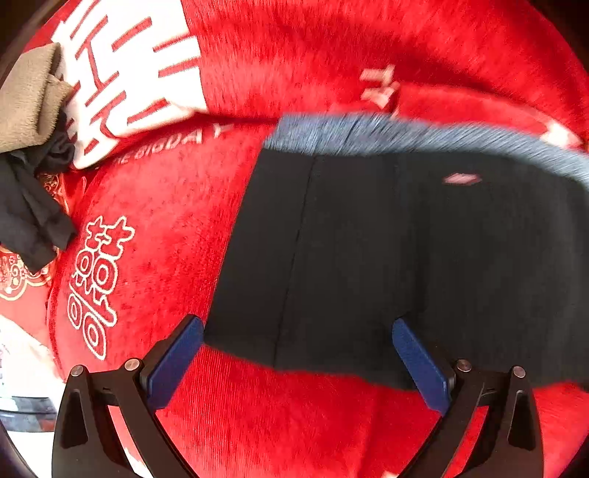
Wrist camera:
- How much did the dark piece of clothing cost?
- The photo doesn't show what the clothing cost, so I can't tell.
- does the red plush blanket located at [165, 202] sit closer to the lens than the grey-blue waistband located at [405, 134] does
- Nope
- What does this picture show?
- A dark garment with a grey-blue band is spread out on a red blanket with white patterns, with black gripper fingers with blue pads in the foreground and some brown and dark cloth at the left.
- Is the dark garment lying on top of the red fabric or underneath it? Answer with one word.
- On
